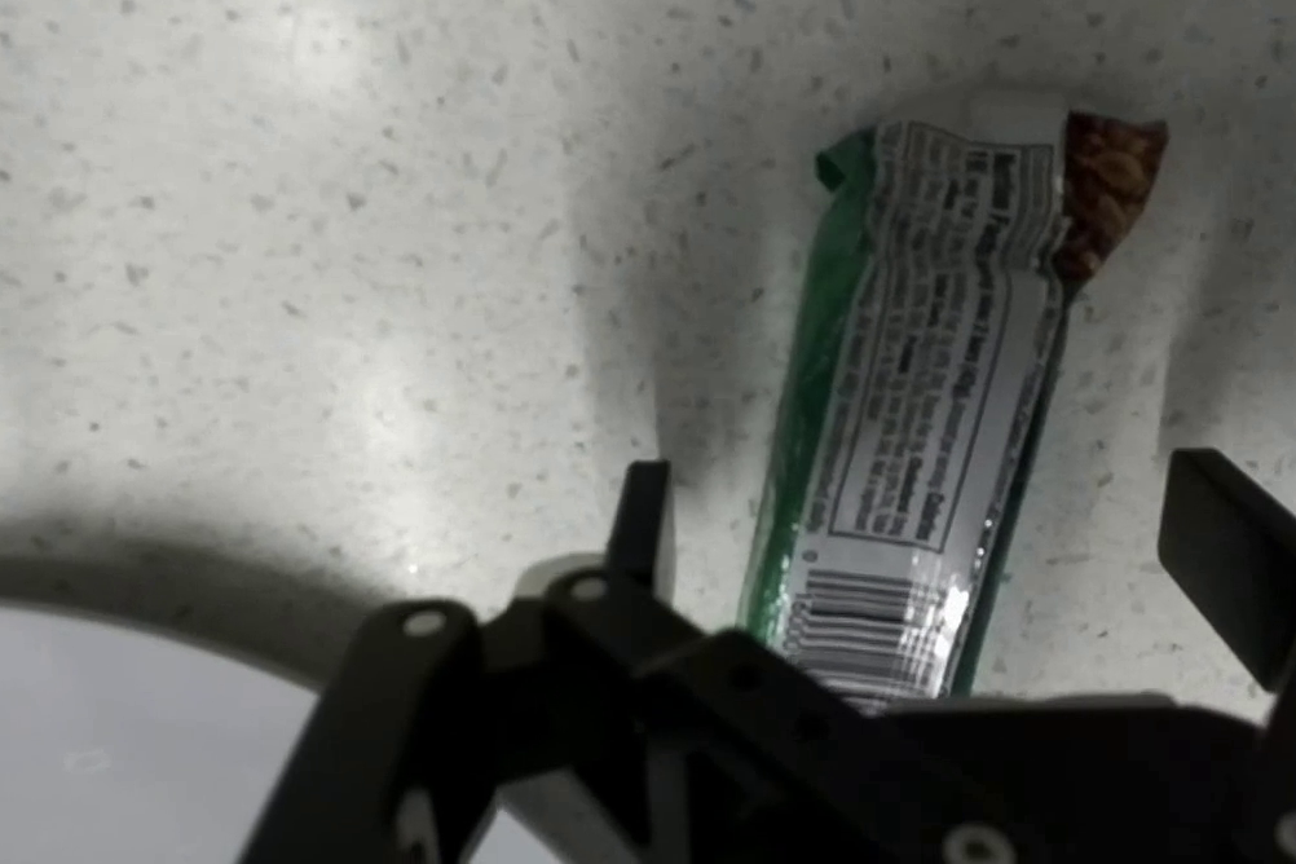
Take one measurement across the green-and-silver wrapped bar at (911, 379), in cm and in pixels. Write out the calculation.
Actual span ≈ 4.1 cm
Edge pixels: (796, 337), (1039, 426)
Span in the image = √((1039 − 796)² + (426 − 337)²) = 259 px
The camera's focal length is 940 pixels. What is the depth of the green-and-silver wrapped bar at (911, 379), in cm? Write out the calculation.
Distance from the camera = focal length × actual span / span in the image = 940 × 4.1 / 259 = 14.9 cm
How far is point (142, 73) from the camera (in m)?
0.15
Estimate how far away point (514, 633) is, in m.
0.12
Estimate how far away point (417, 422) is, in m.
0.17
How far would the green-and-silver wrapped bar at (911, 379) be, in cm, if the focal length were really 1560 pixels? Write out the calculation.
Distance from the camera = focal length × actual span / span in the image = 1560 × 4.1 / 259 = 24.7 cm
